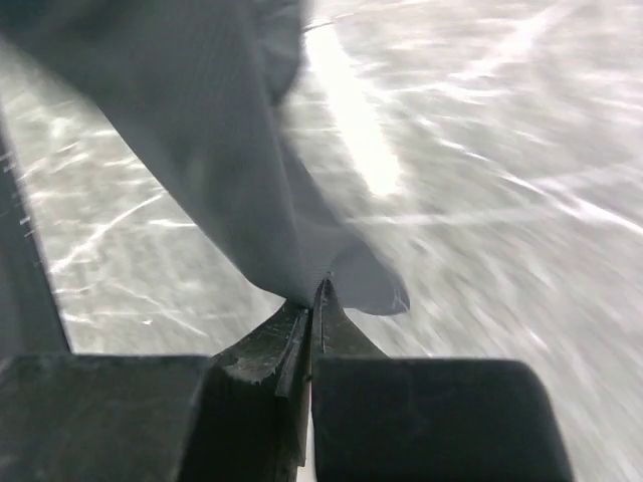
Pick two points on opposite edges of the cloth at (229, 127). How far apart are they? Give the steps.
Actual size ≈ 15.7 cm
Endpoints: (167, 191), (298, 59)
Apparent size = √((298 − 167)² + (191 − 59)²) = 186 px
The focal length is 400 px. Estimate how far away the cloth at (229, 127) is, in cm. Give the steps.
Distance from the camera = focal length × actual size / apparent size = 400 × 15.7 / 186 = 33.8 cm
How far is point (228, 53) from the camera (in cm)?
33.1
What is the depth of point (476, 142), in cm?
30.8
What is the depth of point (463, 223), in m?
0.304
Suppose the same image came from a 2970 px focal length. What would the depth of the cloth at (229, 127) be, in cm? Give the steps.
Distance from the camera = focal length × actual size / apparent size = 2970 × 15.7 / 186 = 250.7 cm
